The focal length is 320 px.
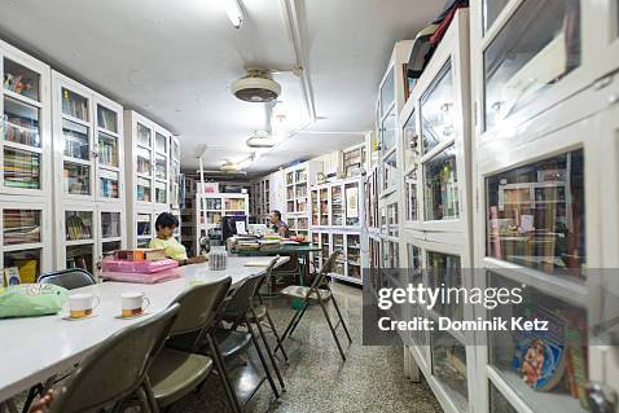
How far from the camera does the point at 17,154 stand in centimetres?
228

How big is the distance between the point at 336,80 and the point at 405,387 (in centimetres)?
264

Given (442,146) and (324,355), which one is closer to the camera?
(442,146)

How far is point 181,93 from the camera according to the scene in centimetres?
331

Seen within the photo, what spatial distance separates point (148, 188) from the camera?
157 inches

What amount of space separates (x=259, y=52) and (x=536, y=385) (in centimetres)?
260

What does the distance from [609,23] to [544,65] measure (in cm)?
24

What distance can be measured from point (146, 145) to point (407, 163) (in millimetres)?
3315

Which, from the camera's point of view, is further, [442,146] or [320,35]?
[320,35]

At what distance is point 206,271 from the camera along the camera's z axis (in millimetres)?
2185

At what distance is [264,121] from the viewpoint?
4.33 m

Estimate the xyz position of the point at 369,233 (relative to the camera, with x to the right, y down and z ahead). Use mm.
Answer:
(846, 402, 4621)

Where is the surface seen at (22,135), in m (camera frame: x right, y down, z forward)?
(-2.18, -0.54, 2.31)

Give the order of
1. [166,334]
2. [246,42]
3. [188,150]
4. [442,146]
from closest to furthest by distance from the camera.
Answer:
[166,334]
[442,146]
[246,42]
[188,150]

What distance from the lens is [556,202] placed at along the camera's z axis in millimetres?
892

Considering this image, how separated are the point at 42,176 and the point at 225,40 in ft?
5.95

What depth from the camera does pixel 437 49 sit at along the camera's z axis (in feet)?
4.88

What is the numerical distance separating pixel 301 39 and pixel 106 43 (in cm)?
146

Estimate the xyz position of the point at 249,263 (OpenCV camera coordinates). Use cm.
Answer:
(-50, 47, 254)

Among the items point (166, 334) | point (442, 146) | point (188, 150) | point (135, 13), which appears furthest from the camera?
point (188, 150)

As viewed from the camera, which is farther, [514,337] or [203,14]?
[203,14]

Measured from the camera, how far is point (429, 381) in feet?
5.56

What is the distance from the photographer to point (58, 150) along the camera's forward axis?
2.59 meters
